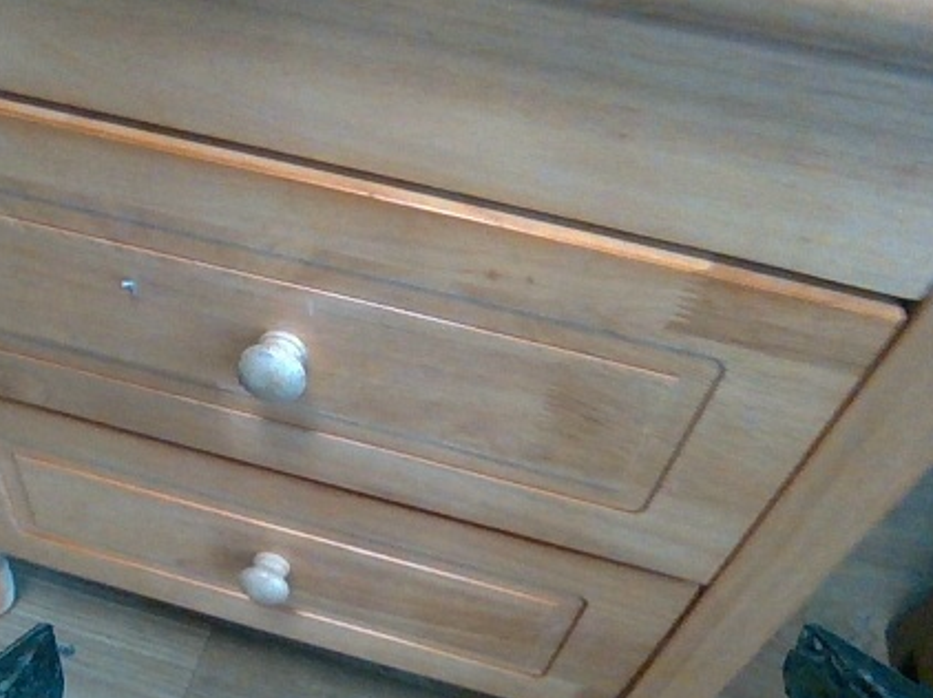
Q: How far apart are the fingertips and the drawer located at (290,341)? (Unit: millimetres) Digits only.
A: 226
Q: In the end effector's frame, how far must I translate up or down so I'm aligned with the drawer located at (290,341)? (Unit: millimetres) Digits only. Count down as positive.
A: 55
